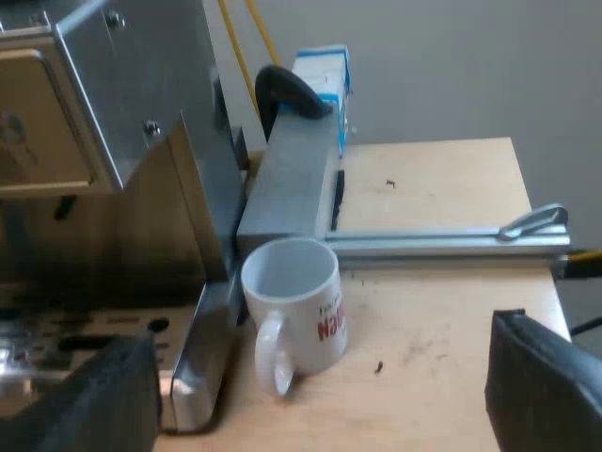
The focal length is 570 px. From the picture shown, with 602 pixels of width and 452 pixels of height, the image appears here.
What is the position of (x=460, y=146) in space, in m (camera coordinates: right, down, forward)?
(0.201, -0.120, 0.769)

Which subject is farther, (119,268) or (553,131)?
(553,131)

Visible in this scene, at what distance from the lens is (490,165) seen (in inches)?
28.47

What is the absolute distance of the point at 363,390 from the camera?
0.478 meters

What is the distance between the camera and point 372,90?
115.8 cm

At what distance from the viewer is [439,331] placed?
20.37 inches

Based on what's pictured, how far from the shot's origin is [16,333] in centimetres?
50.4

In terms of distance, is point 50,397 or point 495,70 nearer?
point 50,397

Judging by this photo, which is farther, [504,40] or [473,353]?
[504,40]

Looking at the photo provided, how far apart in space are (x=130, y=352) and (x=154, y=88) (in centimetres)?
33.1

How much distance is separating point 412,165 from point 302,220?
255 mm

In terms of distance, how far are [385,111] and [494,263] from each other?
670 mm

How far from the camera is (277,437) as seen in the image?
1.488 ft

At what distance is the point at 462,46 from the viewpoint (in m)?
1.091

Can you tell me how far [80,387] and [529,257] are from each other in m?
0.544

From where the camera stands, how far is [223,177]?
1.756ft

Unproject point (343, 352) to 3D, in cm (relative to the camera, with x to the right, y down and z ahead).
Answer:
(3.1, 10.3, 51.1)
